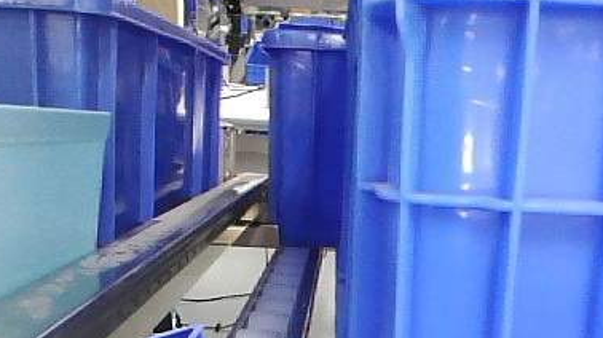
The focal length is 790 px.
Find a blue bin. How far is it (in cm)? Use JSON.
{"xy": [307, 58], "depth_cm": 60.8}
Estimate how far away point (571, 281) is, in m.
0.218
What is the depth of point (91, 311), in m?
0.391
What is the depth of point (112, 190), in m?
0.543
